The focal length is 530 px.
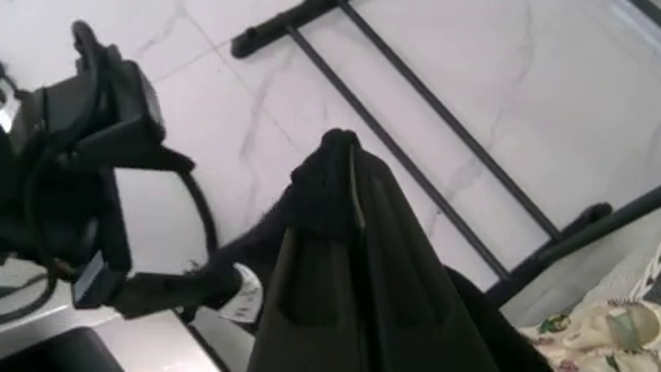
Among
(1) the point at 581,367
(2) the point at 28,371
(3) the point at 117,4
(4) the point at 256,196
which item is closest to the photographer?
(1) the point at 581,367

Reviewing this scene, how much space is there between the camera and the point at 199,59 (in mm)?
1117

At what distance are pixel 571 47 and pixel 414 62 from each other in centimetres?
38.5

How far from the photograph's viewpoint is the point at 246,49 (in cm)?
111.4

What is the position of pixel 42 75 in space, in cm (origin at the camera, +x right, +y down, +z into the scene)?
(-59.0, -22.7, 103.4)

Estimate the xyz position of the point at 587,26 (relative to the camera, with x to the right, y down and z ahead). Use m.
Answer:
(0.614, -0.382, 1.285)

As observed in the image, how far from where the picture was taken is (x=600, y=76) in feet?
4.050

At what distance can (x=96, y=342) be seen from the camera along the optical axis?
2.131ft

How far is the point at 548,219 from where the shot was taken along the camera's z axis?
1084mm

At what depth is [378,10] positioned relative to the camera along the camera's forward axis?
1.230 meters

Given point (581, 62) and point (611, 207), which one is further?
point (581, 62)

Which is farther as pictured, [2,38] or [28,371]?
[2,38]

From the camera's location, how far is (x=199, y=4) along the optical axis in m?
1.170

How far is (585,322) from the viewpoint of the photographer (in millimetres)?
496

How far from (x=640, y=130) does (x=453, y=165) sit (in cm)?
45.1

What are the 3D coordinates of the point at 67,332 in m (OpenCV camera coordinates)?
(-0.337, 0.187, 0.652)

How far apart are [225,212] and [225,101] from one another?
0.810 feet

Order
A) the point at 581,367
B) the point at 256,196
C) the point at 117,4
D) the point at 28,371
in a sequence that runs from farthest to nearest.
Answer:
the point at 117,4, the point at 256,196, the point at 28,371, the point at 581,367

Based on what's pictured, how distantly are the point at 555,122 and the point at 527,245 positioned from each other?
0.985 ft

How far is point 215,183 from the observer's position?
1014 millimetres

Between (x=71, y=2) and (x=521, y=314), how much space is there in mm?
1138

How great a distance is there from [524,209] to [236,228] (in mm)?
575

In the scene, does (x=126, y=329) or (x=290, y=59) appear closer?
(x=126, y=329)
